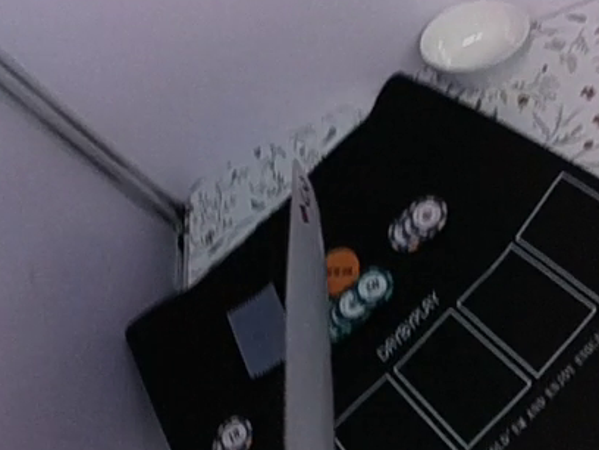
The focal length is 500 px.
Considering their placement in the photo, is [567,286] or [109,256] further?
[109,256]

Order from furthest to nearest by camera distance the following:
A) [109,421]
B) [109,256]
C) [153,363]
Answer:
[109,256] → [153,363] → [109,421]

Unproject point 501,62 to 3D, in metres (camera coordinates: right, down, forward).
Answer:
(0.191, -0.158, 0.437)

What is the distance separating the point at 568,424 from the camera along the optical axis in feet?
1.000

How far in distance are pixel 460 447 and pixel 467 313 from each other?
0.111 meters

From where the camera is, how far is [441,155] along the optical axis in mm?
482

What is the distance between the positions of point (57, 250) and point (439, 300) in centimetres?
40.3

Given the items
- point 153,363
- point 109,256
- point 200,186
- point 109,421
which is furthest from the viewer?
point 200,186

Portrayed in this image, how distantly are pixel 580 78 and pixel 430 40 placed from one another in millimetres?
165

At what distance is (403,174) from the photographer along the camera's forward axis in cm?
49.9

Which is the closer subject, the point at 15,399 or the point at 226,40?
the point at 15,399

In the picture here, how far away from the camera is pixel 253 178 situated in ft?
2.071

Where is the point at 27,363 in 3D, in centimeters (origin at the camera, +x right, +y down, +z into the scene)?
(-26.3, 12.8, 42.0)

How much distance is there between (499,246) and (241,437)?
0.294m

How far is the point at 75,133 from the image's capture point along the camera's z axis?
575 mm

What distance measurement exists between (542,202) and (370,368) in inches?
8.13

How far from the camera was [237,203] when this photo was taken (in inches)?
24.54

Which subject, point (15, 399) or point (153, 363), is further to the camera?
point (153, 363)

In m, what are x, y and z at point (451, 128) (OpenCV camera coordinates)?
(0.153, -0.099, 0.487)

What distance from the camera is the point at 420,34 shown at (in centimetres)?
53.9

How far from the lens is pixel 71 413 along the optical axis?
44.0cm

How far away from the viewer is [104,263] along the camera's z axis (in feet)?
1.874

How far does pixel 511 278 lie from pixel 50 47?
1.751ft
